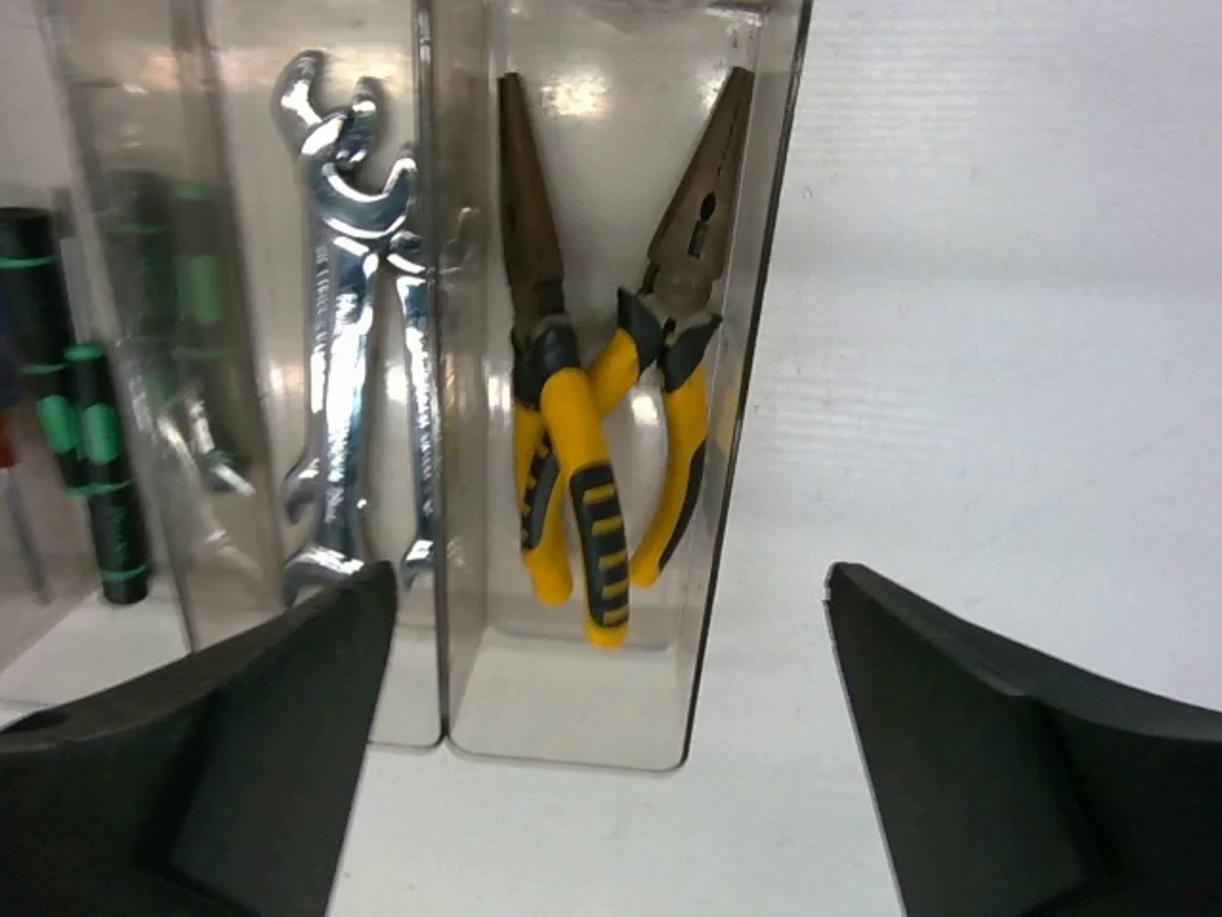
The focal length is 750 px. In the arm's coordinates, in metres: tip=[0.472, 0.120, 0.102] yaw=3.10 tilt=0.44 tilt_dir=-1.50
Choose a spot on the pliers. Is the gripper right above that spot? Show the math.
Pliers: at (592, 440)
Spot straight below the gripper: (631, 398)
Offset right in the image: about -0.010 m
Offset up in the image: about 0.000 m
Image right, in the arm's axes = (cos(yaw), sin(yaw)) = (cos(3.10), sin(3.10)) = (-0.999, 0.042)
Image up, in the arm's axes = (-sin(yaw), cos(yaw)) = (-0.042, -0.999)
Move = offset right * image right + offset up * image up = -0.010 * (-0.999, 0.042) + 0.000 * (-0.042, -0.999) = (0.010, 0.000) m
New position = tip + move = (0.472, 0.120) + (0.010, 0.000) = (0.482, 0.120) m
Length of the move = sqrt(0.010^2 + 0.000^2) = 0.010 m
Lined up (within 0.02 m)? 0.010 < 0.02, so yes
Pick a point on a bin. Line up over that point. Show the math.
Bin: at (573, 698)
Spot straight below the gripper: (631, 398)
Offset right in the image: about -0.024 m
Offset up in the image: about -0.127 m
Image right, in the arm's axes = (cos(yaw), sin(yaw)) = (cos(3.10), sin(3.10)) = (-0.999, 0.042)
Image up, in the arm's axes = (-sin(yaw), cos(yaw)) = (-0.042, -0.999)
Move = offset right * image right + offset up * image up = -0.024 * (-0.999, 0.042) + (-0.127) * (-0.042, -0.999) = (0.029, 0.126) m
New position = tip + move = (0.472, 0.120) + (0.029, 0.126) = (0.501, 0.246) m
Length of the move = sqrt(0.029^2 + 0.126^2) = 0.129 m
Lined up to begin with (within 0.02 m)? 0.129 >= 0.02, so no
